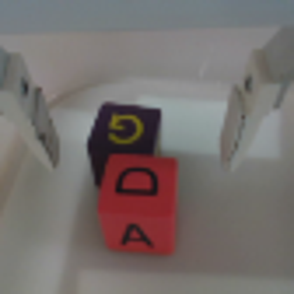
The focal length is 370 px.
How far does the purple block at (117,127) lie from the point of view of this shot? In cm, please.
19.1 cm.

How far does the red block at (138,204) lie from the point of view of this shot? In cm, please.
16.3 cm.

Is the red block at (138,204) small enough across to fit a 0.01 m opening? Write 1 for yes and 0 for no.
0

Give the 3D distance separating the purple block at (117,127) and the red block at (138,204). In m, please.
0.047 m.

